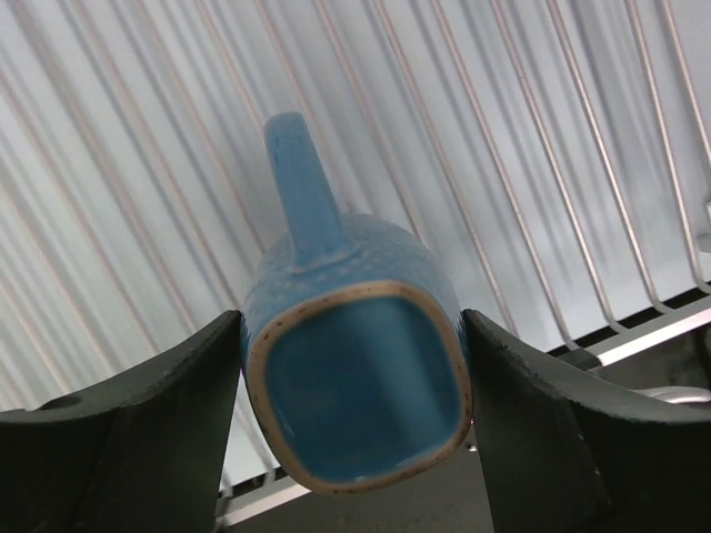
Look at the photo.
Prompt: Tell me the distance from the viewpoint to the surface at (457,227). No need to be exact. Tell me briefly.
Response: The camera sees the surface at (457,227) at a depth of 0.25 m.

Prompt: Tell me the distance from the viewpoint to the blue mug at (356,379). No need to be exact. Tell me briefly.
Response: The camera sees the blue mug at (356,379) at a depth of 0.10 m.

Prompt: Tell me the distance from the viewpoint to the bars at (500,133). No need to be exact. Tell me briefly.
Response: The camera sees the bars at (500,133) at a depth of 0.24 m.

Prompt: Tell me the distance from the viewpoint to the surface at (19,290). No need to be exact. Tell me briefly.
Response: The camera sees the surface at (19,290) at a depth of 0.25 m.

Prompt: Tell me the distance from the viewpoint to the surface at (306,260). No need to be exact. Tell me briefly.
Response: The camera sees the surface at (306,260) at a depth of 0.11 m.

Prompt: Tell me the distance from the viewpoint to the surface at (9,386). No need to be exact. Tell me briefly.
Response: The camera sees the surface at (9,386) at a depth of 0.25 m.

